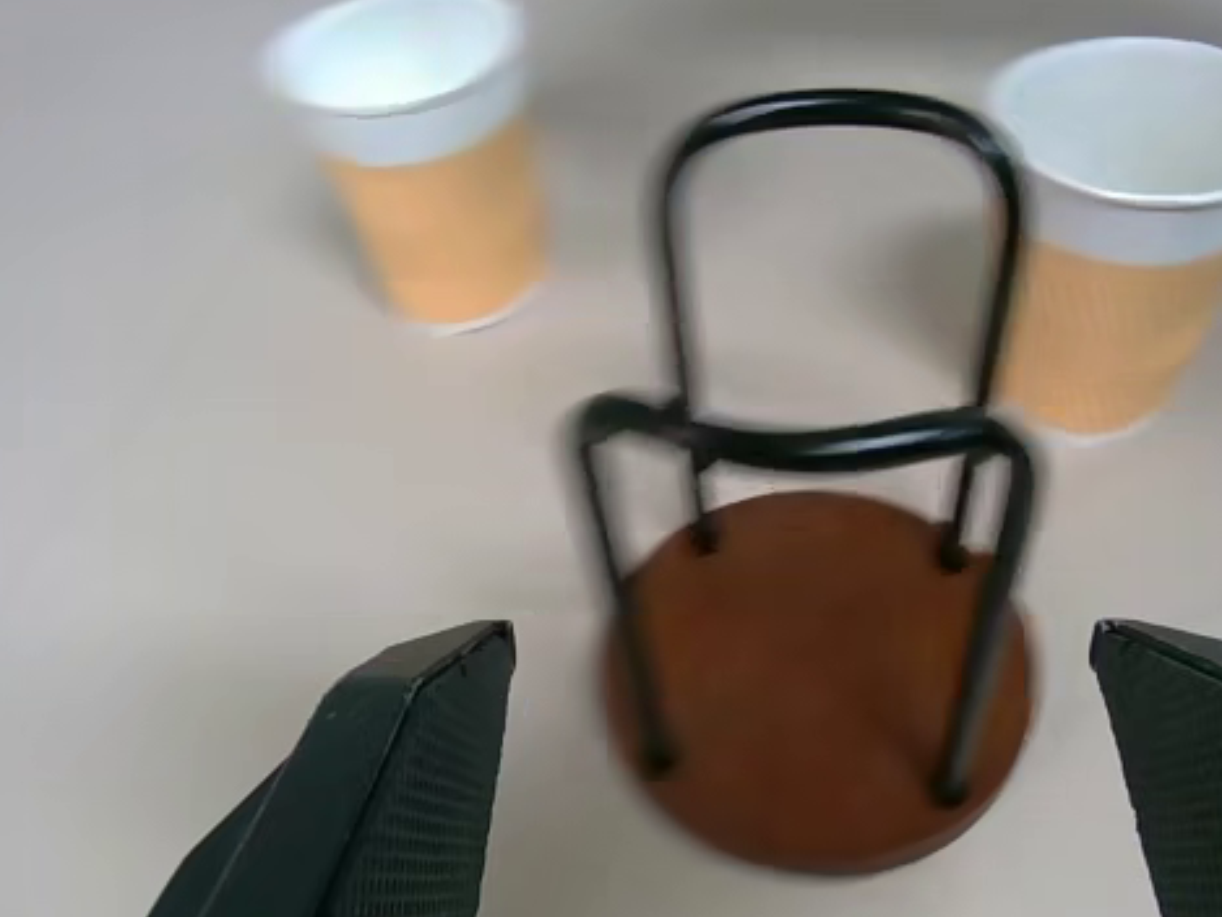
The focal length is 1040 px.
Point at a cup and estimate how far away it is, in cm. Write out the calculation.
Location: (1155, 144)
Opposite edges: (1145, 39), (1162, 401)
Span in the image = √((1162 − 1145)² + (401 − 39)²) = 362 px
Real span ≈ 9.3 cm
Depth = focal length × real span ÷ span in the image = 1040 × 9.3 ÷ 362 = 26.7 cm
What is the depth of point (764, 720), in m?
0.237
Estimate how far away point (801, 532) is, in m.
0.268
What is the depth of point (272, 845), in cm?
6.4
